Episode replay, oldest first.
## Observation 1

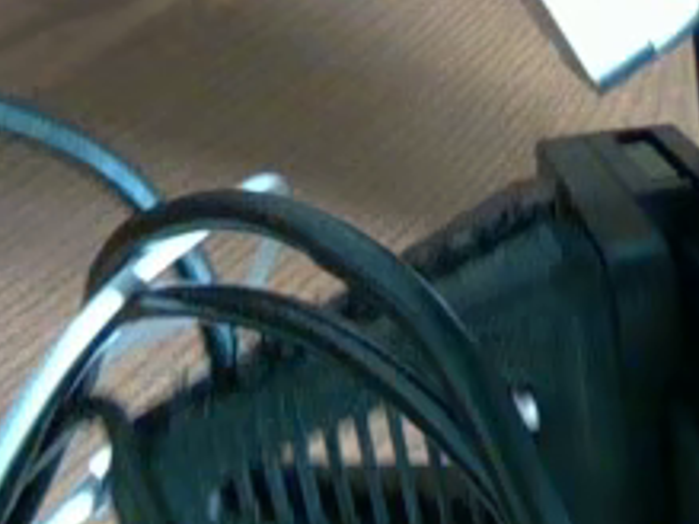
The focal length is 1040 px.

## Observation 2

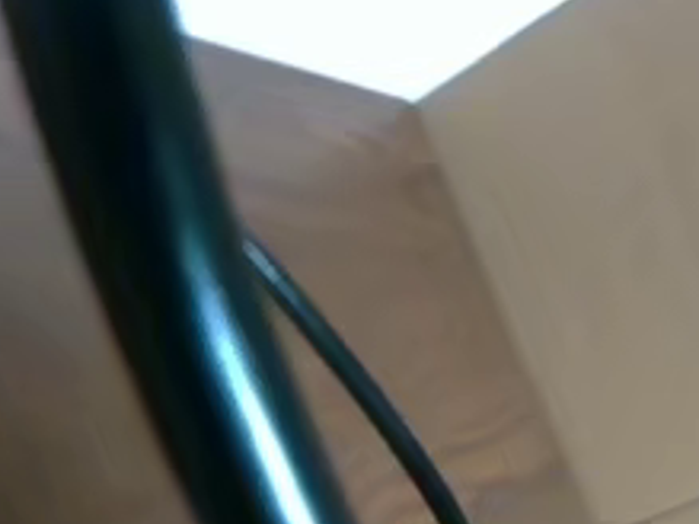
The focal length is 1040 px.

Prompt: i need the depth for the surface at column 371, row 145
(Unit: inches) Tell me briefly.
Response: 33.2 inches or so.

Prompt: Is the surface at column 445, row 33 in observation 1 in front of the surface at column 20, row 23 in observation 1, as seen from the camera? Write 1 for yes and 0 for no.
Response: 0

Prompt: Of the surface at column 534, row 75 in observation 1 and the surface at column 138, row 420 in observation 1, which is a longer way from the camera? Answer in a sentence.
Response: The surface at column 534, row 75 in observation 1 is the more distant one.

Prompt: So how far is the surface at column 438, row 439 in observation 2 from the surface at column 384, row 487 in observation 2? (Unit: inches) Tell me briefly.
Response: Straight line: 3.4 inches.

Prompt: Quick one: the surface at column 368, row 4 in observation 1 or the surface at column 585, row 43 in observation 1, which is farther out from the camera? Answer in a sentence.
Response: The surface at column 368, row 4 in observation 1 is further away.

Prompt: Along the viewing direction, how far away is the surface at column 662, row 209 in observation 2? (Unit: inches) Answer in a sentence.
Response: It's roughly 31.6 inches from the lens.

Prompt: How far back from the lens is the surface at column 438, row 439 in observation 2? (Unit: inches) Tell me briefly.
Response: 28.0 inches from the camera.

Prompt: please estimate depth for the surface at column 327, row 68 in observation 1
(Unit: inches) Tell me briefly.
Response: 16.9 inches or so.

